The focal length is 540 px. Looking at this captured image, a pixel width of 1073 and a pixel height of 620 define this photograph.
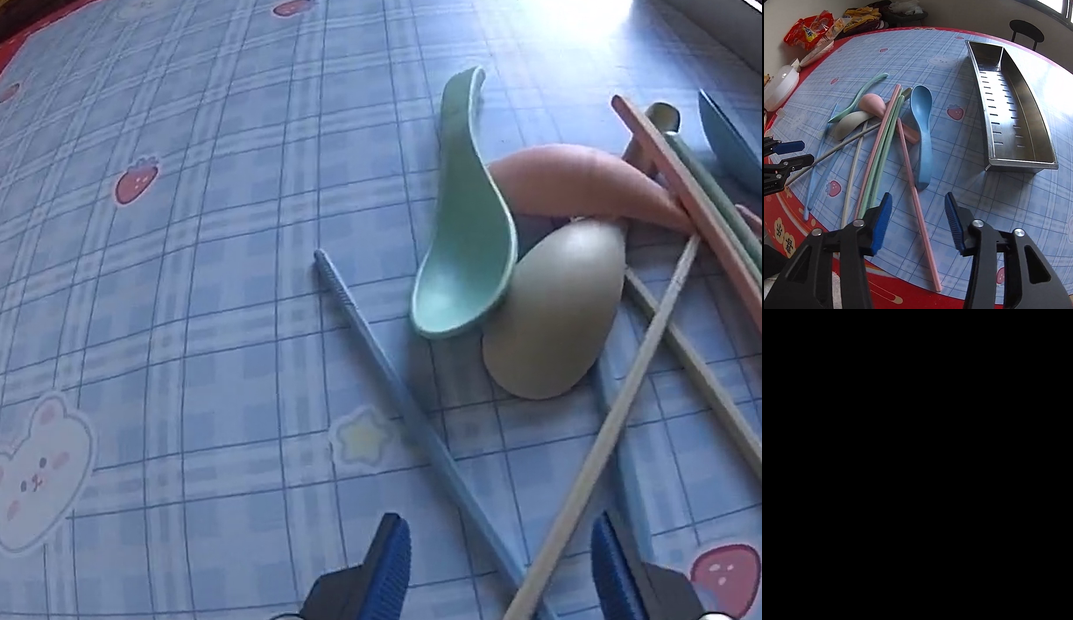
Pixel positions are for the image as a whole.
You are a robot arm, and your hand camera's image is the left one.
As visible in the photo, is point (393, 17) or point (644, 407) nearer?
point (644, 407)

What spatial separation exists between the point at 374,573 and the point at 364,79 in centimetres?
23.6

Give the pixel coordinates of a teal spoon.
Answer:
[463, 246]

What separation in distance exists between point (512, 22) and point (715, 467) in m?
0.260

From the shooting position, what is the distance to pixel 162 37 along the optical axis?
33.5 centimetres

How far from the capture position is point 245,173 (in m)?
0.234

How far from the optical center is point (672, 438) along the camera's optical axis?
0.480 ft

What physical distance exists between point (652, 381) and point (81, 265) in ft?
0.796

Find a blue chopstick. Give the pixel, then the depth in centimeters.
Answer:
(408, 408), 16.0 centimeters

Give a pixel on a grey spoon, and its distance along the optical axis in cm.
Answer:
(559, 325), 15.8 cm

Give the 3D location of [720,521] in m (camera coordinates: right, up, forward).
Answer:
(0.101, -0.062, 0.130)

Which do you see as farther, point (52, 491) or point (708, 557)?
point (52, 491)

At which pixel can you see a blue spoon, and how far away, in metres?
(748, 157), 0.176 metres

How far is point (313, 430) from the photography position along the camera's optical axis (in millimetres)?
166

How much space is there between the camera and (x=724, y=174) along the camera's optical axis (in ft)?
0.653

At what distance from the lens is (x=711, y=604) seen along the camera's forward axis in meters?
0.117

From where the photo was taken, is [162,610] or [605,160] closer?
[162,610]

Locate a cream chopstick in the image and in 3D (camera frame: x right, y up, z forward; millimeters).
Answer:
(599, 450), at (62, -40, 142)

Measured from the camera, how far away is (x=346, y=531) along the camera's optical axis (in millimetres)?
149

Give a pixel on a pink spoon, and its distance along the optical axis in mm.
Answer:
[582,184], 185 mm

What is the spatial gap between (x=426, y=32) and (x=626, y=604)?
0.957ft

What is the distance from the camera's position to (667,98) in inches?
9.07

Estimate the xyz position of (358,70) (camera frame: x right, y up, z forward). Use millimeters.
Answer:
(-17, 125, 264)
